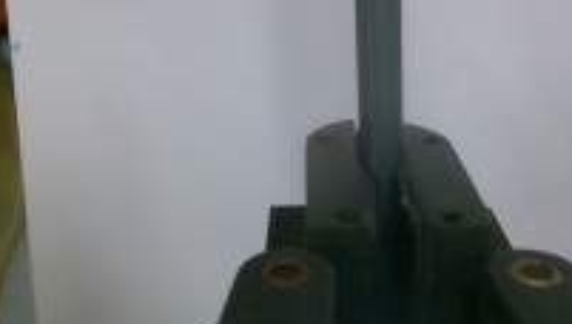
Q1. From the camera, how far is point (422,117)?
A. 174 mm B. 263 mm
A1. A

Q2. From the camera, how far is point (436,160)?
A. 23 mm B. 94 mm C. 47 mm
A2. B

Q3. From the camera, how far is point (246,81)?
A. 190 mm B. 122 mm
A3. A

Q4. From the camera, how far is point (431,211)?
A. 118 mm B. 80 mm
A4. B

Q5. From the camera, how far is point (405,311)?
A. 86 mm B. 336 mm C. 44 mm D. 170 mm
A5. A

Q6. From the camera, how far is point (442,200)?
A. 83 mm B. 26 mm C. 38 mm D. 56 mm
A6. A

